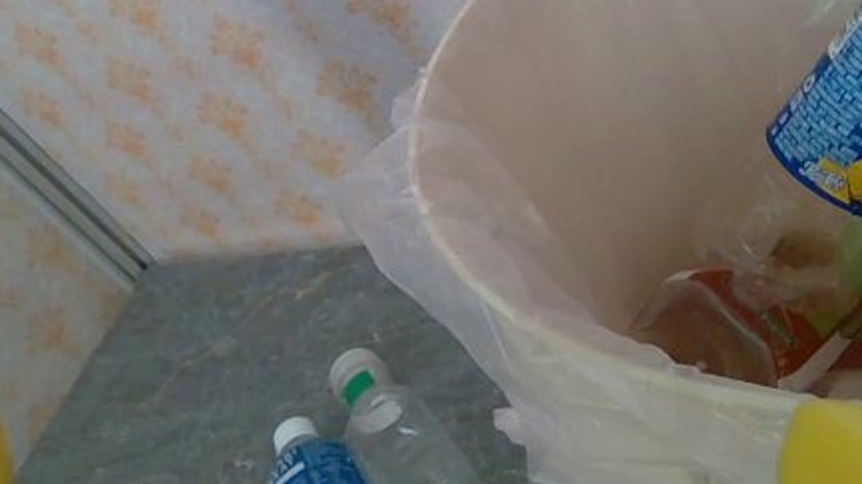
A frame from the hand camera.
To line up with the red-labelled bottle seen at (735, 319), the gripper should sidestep right.
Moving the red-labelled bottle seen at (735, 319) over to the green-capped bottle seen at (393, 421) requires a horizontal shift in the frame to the left.
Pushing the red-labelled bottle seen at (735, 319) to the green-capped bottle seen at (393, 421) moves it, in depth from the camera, farther
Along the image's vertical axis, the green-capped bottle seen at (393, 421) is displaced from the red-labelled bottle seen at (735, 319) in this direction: down.
